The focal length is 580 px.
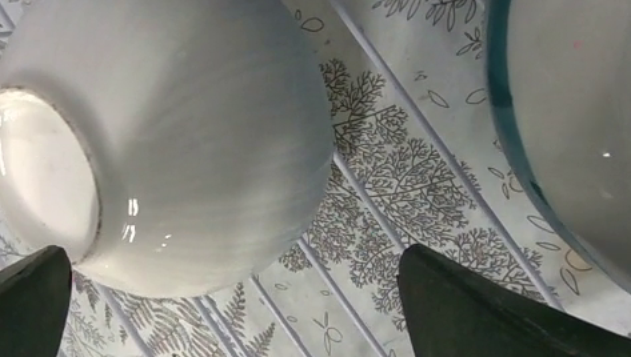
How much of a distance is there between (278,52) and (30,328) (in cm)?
9.4

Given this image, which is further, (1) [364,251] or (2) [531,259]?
(1) [364,251]

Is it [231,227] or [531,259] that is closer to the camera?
[231,227]

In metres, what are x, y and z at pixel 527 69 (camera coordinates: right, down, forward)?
(0.030, -0.016, 0.088)

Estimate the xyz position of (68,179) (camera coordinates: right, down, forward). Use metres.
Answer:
(-0.065, 0.000, 0.145)

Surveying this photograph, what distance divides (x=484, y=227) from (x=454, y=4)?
2.80 inches

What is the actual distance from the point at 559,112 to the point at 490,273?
12.1 cm

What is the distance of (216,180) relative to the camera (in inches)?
5.90

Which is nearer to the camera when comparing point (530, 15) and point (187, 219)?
point (530, 15)

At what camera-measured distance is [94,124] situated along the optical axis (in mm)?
138

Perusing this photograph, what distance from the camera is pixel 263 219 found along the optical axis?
0.532 ft

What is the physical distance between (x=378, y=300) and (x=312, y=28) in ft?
0.343

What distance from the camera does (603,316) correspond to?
188 millimetres

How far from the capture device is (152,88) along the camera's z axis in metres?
0.140

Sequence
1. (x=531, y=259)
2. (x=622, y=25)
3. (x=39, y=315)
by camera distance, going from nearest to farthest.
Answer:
(x=622, y=25)
(x=39, y=315)
(x=531, y=259)

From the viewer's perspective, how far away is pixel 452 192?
7.76 inches

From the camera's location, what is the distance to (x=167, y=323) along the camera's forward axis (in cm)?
29.6

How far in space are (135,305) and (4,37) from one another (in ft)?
0.521

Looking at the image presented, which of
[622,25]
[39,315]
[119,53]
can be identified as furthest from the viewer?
[119,53]

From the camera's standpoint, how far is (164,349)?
0.304 m

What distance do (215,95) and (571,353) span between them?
9.8 cm

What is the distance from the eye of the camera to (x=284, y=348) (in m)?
0.259

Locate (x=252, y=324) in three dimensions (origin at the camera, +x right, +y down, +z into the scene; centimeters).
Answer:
(-2.9, 6.7, 26.3)
